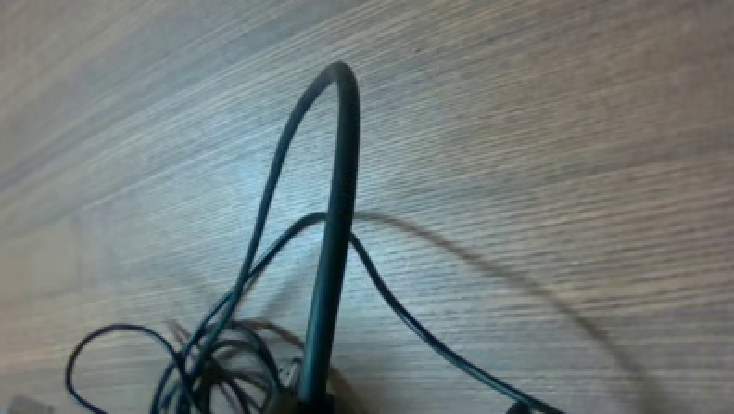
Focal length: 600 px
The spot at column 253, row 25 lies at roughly 32 cm from the camera.
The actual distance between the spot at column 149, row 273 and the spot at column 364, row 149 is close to 17 cm.
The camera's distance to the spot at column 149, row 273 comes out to 36 cm.
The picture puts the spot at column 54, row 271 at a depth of 41 cm.
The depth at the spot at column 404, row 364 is 27 cm.
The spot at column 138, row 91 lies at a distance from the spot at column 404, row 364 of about 23 cm.
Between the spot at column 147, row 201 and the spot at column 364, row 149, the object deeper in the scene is the spot at column 147, row 201.
